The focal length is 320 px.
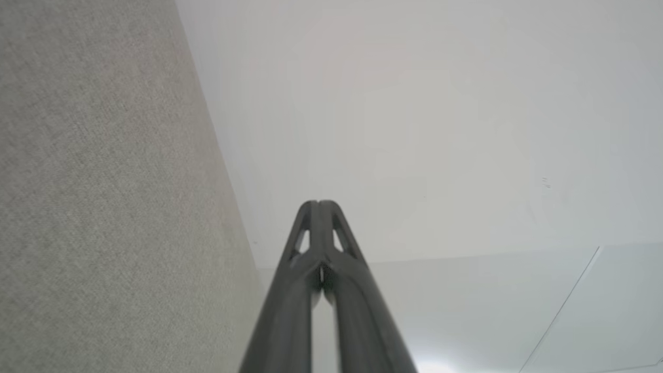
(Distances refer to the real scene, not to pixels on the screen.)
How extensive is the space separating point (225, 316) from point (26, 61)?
33.5 cm

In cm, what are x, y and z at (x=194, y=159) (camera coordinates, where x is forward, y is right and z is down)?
(33.4, -14.5, -2.9)

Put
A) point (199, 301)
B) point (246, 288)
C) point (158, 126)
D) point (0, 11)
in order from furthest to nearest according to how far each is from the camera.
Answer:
point (246, 288), point (199, 301), point (158, 126), point (0, 11)

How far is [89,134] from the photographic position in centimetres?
18.4

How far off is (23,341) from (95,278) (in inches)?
1.85

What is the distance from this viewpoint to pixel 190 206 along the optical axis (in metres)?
0.31

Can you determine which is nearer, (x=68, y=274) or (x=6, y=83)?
(x=6, y=83)

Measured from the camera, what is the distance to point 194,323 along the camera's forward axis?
0.31m

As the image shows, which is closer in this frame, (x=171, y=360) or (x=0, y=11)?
(x=0, y=11)

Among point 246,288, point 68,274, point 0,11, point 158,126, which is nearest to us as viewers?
point 0,11

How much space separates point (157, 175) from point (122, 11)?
127 mm

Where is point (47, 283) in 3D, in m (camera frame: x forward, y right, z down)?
(0.156, -0.143, 0.049)

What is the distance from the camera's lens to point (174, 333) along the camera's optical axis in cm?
27.6

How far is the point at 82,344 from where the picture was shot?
178 millimetres

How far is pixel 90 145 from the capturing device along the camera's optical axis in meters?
0.18

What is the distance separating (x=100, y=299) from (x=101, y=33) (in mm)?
170

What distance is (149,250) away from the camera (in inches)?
9.52

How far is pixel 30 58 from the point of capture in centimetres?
14.4

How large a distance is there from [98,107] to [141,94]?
0.05 meters

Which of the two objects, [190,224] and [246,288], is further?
[246,288]

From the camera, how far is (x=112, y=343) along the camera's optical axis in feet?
0.66

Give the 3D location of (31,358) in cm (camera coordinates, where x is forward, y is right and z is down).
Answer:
(14.8, -14.4, 8.3)

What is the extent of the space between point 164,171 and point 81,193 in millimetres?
91
